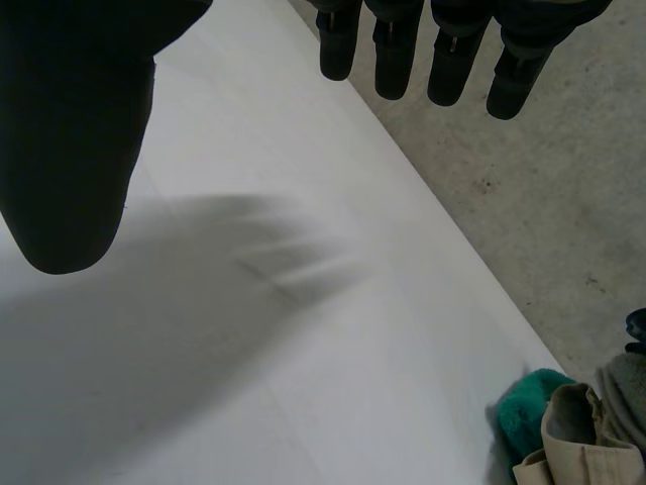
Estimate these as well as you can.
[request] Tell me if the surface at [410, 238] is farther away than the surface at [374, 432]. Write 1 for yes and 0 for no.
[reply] 1
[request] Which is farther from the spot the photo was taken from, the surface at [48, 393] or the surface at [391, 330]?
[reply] surface at [391, 330]
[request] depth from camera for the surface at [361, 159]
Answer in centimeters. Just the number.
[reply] 47.7
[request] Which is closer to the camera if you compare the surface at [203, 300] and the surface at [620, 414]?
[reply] surface at [203, 300]
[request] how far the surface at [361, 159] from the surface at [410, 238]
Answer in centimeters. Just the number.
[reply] 11.6
